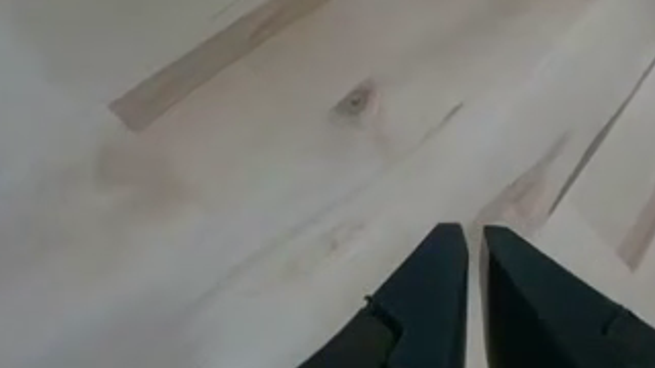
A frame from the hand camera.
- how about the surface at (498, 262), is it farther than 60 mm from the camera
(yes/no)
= yes
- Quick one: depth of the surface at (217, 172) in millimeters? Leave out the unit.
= 209
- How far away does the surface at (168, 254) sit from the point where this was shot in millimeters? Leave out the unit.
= 197
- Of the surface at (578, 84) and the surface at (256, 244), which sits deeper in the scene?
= surface at (578, 84)
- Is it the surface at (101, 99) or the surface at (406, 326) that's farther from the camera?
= surface at (101, 99)
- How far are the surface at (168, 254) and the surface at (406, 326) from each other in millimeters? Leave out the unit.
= 137
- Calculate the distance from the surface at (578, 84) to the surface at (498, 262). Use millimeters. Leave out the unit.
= 218
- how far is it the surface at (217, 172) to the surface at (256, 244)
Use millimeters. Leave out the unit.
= 25
